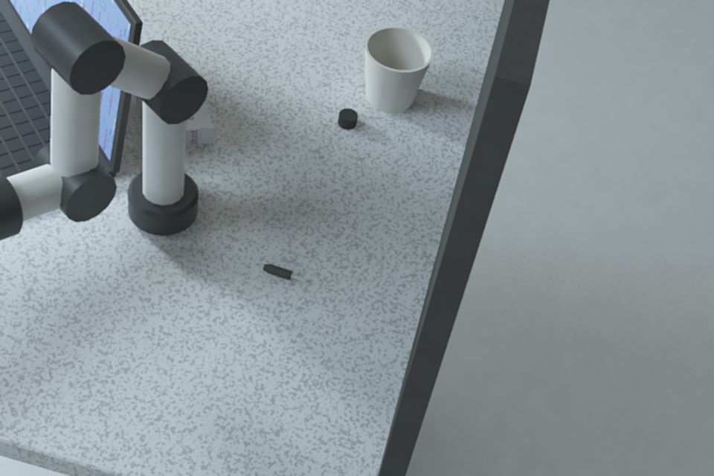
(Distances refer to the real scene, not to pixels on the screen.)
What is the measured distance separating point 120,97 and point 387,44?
35.6 centimetres

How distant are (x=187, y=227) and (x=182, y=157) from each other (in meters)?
0.092

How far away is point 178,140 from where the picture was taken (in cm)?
120.7

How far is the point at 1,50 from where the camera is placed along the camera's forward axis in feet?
4.662

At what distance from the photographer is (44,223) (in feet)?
4.187

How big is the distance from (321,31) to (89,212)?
49.5cm

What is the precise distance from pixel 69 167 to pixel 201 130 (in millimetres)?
264

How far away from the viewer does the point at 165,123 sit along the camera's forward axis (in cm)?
118.0

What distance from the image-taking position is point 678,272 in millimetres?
2627

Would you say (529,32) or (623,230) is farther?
(623,230)

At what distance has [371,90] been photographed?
1.443 m

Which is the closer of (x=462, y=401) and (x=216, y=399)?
(x=216, y=399)

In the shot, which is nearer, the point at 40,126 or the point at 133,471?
the point at 133,471

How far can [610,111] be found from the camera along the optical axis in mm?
2944

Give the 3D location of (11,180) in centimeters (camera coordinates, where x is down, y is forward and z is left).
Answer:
(-5.3, 111.2, 31.6)

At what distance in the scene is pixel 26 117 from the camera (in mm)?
1355

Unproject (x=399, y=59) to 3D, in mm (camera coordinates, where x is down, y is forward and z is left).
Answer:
(-215, 1471, -52)
